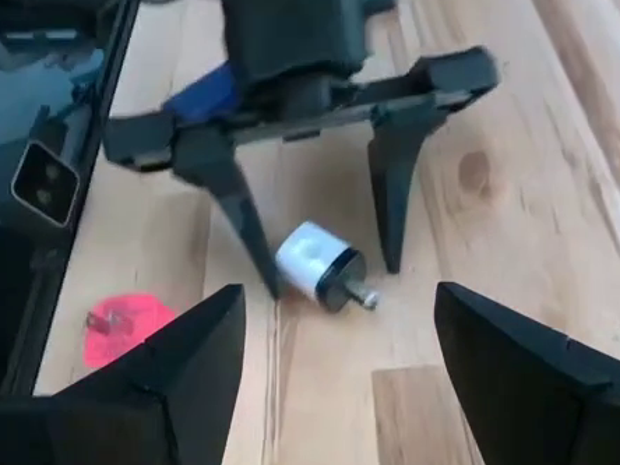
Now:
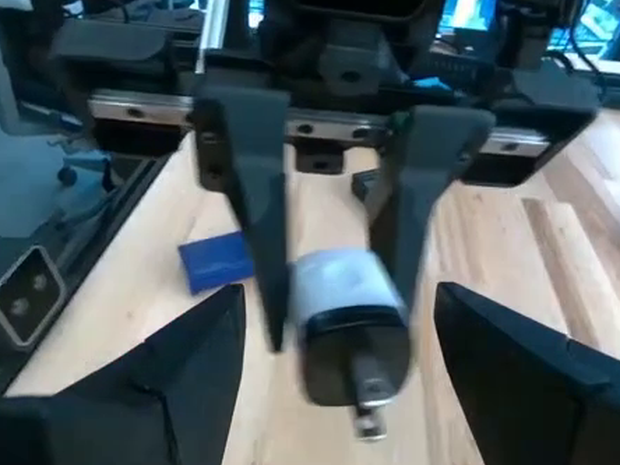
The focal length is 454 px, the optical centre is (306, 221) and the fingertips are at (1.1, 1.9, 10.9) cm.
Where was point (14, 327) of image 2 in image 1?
[47, 213]
